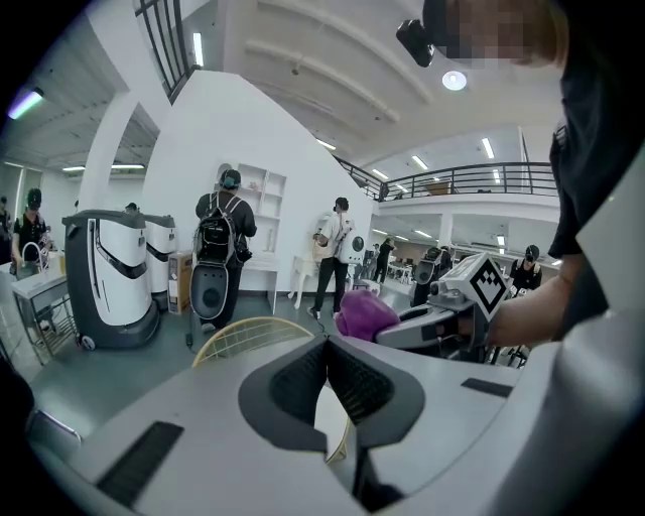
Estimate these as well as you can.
In this picture, how far from the camera is point x=287, y=290?

Around 2.53 m

Which of these two is further from the camera: the cloth near x=364, y=314, point x=276, y=233?

Point x=276, y=233

Tell me the distance between the camera and point x=336, y=308.

Around 2.27 m

please estimate depth for point x=249, y=199

Around 1.93 m

How far does point x=310, y=171 lie from the point of view of this shot?

Around 2.31 m

